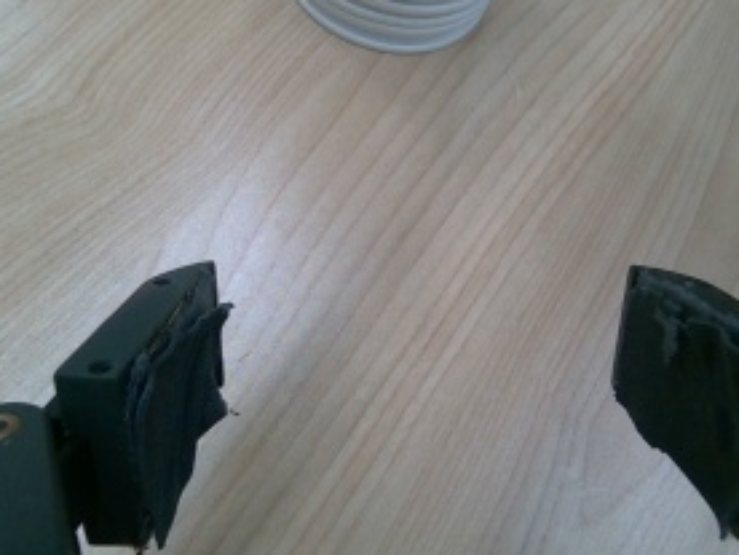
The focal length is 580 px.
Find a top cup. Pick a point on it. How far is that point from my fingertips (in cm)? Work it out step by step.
Where the fingertips would meet: pixel (411, 331), depth ≈ 11.4 cm
Top cup: pixel (402, 12), depth ≈ 16.8 cm
Forward = object depth - fingertip depth = 16.8 - 11.4 = 5.4 cm
Right of the fingertips ≈ 0.2 cm
Down from the fingertips ≈ -8.9 cm
Total distance = √(forward² + right² + down²) = √(5.4² + 0.2² + (-8.9)²) = 10.4 cm
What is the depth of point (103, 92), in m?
0.16
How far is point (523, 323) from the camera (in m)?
0.16
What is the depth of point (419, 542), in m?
0.14
